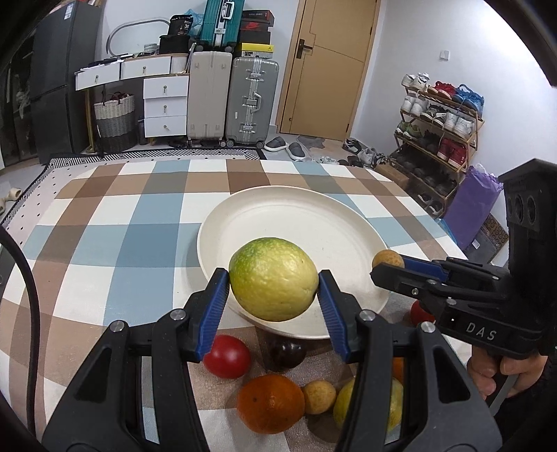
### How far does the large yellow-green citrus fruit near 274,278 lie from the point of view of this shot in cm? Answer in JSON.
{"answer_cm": 9.8}

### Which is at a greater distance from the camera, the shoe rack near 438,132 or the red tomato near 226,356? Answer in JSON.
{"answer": "shoe rack"}

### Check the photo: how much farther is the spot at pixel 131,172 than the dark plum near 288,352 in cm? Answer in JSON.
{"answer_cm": 17.9}

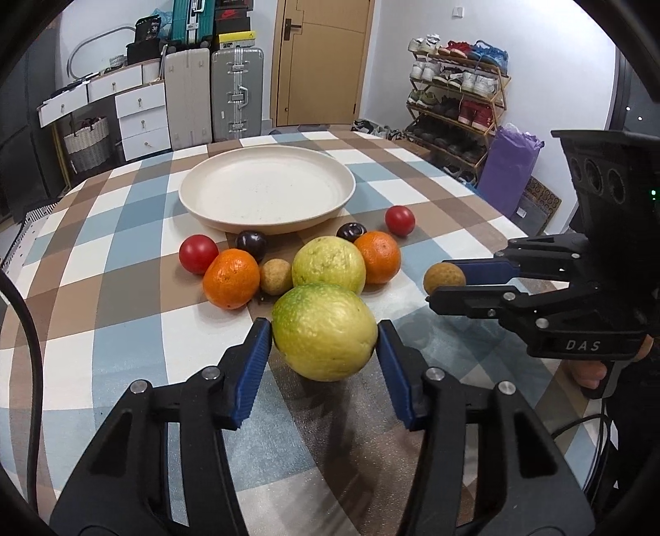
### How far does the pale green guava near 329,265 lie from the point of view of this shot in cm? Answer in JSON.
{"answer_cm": 14.7}

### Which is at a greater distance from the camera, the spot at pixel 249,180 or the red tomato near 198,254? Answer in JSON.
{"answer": "spot at pixel 249,180"}

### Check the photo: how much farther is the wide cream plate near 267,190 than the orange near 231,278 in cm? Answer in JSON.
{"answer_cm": 13.8}

